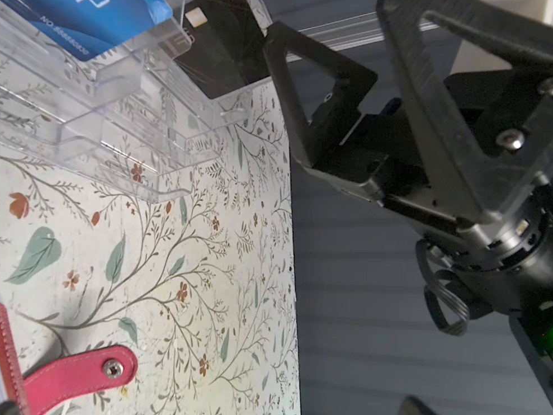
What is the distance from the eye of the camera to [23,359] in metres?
0.16

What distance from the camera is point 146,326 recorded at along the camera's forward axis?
0.839 ft

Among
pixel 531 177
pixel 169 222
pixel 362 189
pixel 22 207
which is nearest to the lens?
pixel 531 177

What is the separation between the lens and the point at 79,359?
173 millimetres

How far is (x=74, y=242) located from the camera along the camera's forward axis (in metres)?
0.19

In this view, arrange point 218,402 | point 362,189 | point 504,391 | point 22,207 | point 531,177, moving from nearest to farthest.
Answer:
1. point 531,177
2. point 22,207
3. point 362,189
4. point 218,402
5. point 504,391

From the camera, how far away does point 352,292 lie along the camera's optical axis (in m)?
0.73

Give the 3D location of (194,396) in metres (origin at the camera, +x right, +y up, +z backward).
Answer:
(-0.072, -0.153, -0.319)

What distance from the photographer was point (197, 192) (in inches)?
13.59

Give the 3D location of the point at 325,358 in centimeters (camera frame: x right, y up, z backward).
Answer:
(8.3, -26.3, -73.1)

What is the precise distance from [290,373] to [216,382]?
0.29 metres

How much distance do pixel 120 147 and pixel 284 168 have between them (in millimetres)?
457

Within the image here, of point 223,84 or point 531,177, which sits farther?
point 223,84

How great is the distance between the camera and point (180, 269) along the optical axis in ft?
1.00

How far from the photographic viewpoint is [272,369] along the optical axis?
0.54 meters

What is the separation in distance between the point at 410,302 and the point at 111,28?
66.6 centimetres

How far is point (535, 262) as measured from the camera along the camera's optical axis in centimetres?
21.7

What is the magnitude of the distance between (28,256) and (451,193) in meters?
0.18

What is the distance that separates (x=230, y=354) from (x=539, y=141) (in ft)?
1.11

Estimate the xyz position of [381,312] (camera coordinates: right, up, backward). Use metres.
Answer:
(0.176, -0.175, -0.716)

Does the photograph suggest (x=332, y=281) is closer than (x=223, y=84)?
No

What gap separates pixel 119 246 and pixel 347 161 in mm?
147

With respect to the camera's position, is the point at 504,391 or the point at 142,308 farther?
the point at 504,391
